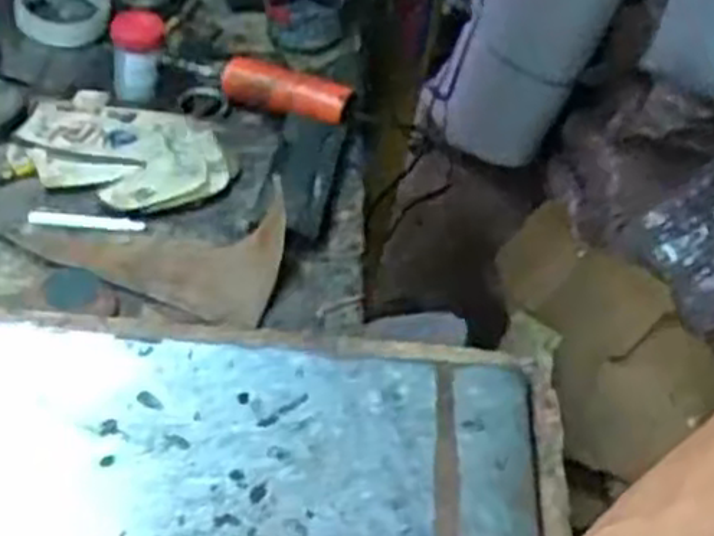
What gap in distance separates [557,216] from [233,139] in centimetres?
120.5

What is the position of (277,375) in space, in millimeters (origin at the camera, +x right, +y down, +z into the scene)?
(-46, 62, 571)

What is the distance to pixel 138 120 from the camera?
0.772 metres

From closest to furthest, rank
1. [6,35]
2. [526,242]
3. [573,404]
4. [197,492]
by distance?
[197,492] → [6,35] → [573,404] → [526,242]

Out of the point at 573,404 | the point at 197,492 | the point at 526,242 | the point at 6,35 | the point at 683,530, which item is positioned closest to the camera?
the point at 683,530

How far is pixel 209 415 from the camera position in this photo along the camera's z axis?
55.1 centimetres

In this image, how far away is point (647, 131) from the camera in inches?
76.03

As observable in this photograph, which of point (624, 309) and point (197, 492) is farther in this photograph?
point (624, 309)

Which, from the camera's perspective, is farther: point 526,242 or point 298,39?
point 526,242

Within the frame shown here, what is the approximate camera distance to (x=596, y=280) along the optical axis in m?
1.720

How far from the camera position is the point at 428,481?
0.535 metres

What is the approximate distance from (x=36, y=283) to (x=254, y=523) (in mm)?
240

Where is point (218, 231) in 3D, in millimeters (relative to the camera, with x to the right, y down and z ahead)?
(-101, -27, 709)

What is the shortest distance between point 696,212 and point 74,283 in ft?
4.444

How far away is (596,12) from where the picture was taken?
2.144 m

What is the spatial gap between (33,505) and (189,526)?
3.14 inches

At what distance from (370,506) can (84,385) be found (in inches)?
6.91

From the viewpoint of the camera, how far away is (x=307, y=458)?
1.759ft

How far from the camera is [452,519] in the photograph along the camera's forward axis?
519 millimetres

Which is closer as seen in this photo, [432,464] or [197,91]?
[432,464]

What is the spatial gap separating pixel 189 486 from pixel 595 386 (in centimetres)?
122.4

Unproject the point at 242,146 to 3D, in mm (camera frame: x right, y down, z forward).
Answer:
(-92, -98, 787)

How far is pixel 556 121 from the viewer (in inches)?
87.64
